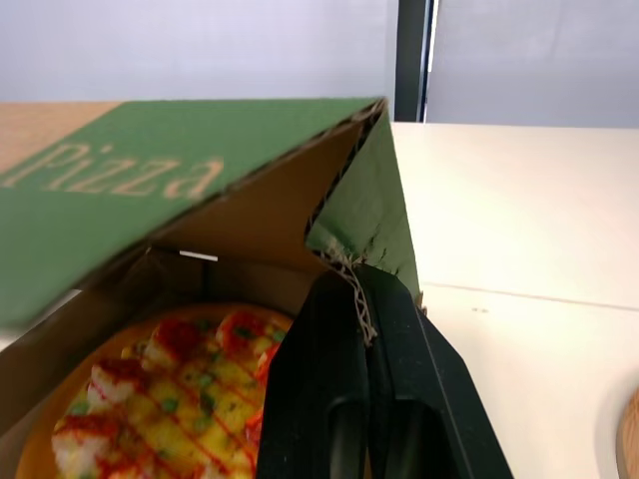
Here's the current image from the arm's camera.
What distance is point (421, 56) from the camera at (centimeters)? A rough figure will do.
69
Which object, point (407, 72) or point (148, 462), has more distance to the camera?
point (407, 72)
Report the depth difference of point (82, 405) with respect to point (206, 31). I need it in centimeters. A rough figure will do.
-53
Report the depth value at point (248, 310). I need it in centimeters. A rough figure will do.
27
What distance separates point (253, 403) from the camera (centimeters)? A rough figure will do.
22
